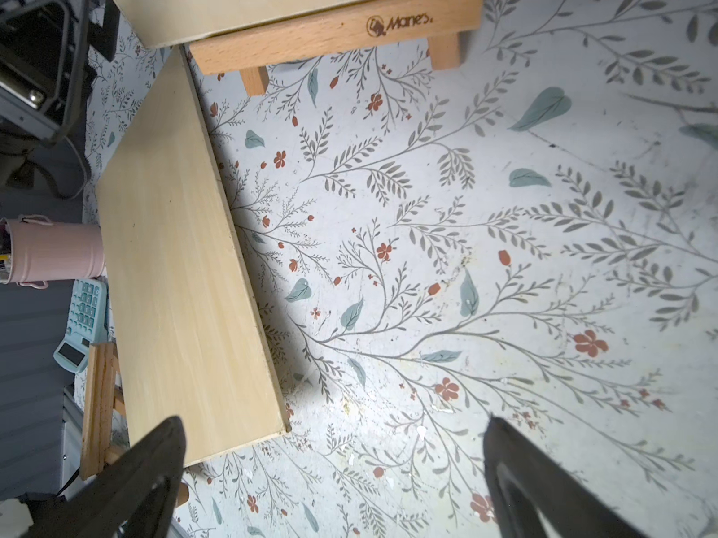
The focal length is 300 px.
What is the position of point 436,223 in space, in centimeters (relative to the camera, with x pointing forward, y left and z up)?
(22.6, -5.6, 3.1)

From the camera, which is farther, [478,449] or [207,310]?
[207,310]

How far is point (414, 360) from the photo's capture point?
23.9cm

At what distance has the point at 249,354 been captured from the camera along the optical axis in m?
0.28

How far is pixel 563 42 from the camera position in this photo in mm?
187

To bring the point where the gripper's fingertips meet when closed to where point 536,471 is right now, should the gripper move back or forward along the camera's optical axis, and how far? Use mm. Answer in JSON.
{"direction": "back", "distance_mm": 20}

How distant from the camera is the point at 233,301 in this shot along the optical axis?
292 millimetres

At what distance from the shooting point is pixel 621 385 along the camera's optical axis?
0.596ft

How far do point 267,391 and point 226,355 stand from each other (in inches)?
2.53

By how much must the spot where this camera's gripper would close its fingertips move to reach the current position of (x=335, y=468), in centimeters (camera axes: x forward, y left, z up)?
(18.2, 1.6, -12.1)

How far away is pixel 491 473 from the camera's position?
96mm

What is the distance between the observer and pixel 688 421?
6.69 inches

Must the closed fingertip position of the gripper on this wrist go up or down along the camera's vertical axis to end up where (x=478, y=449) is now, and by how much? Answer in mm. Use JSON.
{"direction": "down", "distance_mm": 68}

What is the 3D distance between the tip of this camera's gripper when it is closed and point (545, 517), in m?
0.05

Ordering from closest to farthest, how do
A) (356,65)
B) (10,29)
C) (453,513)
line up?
(10,29) → (453,513) → (356,65)

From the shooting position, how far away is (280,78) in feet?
0.96

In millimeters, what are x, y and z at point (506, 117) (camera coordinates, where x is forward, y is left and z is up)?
(202, -95, 92)

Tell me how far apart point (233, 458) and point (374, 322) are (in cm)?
25.0

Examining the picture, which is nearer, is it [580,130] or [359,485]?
[580,130]

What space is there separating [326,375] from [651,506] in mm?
216

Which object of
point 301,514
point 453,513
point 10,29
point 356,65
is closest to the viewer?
point 10,29

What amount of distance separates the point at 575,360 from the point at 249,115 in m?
0.35

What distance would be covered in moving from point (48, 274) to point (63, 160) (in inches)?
9.80

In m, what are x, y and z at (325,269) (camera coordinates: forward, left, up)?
(0.276, 0.032, 0.000)

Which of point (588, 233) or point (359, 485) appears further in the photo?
point (359, 485)

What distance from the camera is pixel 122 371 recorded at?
1.359 feet

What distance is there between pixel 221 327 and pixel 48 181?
52.9 cm
